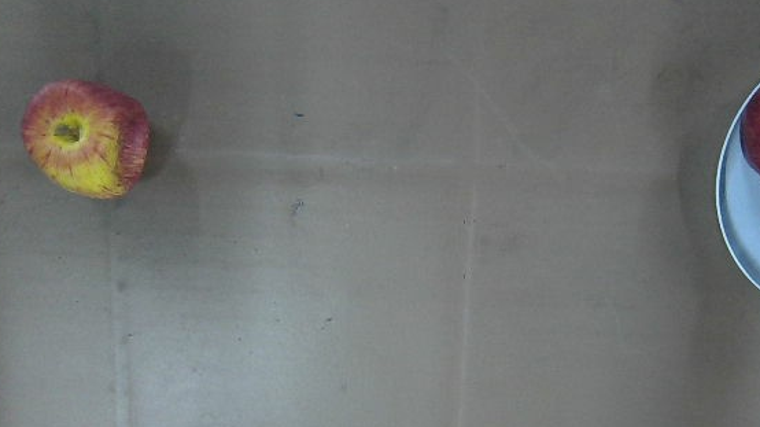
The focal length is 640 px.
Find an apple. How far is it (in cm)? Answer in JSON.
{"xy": [84, 129], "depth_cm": 37.5}
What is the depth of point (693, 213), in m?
0.435
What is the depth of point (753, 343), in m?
0.451
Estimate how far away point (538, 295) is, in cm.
44.7
